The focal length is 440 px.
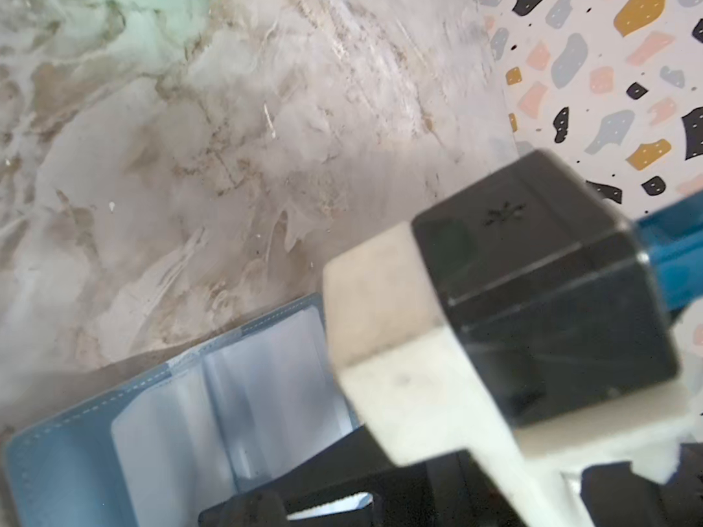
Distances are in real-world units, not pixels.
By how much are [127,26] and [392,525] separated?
205 mm

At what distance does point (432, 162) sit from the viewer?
1.330 ft

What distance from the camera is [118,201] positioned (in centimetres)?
15.2

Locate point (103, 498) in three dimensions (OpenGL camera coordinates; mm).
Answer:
(-80, -72, -127)

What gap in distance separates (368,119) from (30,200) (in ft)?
0.800

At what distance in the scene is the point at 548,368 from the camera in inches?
2.68

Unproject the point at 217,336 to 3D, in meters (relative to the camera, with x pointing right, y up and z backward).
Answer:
(-0.057, -0.029, -0.176)

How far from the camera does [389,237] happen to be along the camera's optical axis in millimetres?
81

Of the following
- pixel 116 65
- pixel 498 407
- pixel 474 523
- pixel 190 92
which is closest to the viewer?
pixel 498 407

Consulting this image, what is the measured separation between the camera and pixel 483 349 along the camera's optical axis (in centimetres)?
6.5

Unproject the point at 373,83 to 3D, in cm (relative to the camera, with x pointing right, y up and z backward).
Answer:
(1.3, 12.7, -34.4)

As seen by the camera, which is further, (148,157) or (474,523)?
(148,157)

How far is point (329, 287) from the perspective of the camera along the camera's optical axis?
0.260 feet

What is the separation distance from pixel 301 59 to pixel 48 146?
175 mm

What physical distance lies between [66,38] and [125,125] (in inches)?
1.40

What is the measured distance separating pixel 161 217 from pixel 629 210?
65.4 centimetres

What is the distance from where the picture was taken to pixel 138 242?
6.12 inches

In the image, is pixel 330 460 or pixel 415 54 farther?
pixel 415 54

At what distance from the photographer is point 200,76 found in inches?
7.86

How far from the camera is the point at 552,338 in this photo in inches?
2.57

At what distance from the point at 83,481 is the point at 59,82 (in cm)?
13.0

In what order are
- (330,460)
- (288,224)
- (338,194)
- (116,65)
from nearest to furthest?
(330,460), (116,65), (288,224), (338,194)

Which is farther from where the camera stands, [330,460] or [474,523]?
[330,460]
